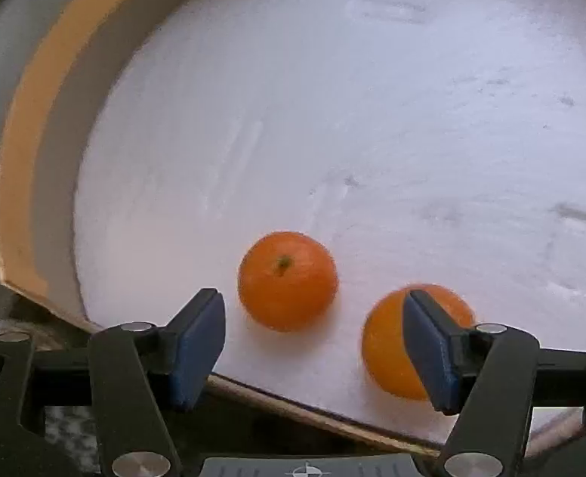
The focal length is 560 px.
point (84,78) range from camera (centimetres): 35.1
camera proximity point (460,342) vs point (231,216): point (460,342)
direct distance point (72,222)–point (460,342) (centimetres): 29.5
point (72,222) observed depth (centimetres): 33.9
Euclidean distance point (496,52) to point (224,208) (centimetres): 17.4
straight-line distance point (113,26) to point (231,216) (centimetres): 16.8
